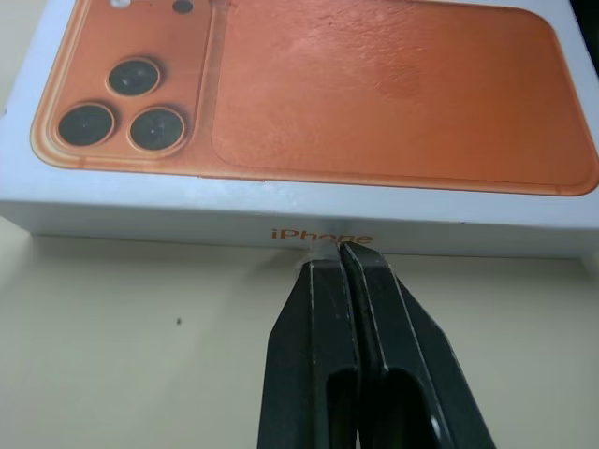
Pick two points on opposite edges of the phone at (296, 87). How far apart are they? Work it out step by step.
Actual span: about 14.8 cm
Opposite edges: (51, 75), (578, 102)
Span in pixels = sqrt((578 - 51)^2 + (102 - 75)^2) = 528 px
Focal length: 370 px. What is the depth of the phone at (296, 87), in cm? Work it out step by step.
Depth = focal length * actual span / span in pixels = 370 * 14.8 / 528 = 10.4 cm
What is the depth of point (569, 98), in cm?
10.6
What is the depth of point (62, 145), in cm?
9.1
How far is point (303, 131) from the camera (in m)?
0.096
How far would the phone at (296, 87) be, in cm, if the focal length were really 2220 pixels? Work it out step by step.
Depth = focal length * actual span / span in pixels = 2220 * 14.8 / 528 = 62.2 cm
